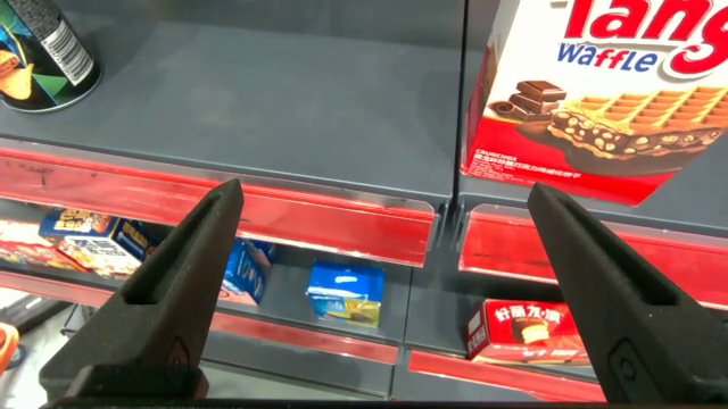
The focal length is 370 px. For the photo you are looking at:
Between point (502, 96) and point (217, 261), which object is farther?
point (502, 96)

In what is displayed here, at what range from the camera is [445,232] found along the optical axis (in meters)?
0.226

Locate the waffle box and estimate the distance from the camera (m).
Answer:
(602,92), 0.148 m

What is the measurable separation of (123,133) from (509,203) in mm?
250

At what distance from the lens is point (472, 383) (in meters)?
0.593

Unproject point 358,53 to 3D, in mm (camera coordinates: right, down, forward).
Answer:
(-1, -115, 280)

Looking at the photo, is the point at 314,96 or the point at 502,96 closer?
the point at 502,96

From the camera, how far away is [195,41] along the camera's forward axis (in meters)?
0.294

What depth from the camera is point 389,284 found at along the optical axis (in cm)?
60.2

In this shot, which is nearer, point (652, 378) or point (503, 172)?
point (652, 378)

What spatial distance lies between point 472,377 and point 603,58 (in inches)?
20.62

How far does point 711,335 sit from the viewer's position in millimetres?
70

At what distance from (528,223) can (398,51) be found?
6.31 inches

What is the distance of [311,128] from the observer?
243 mm

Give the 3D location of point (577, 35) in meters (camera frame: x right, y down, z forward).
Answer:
(0.078, -0.061, 0.132)

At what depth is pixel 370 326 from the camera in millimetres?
567

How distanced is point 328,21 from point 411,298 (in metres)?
0.428

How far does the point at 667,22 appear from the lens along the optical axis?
0.399 feet
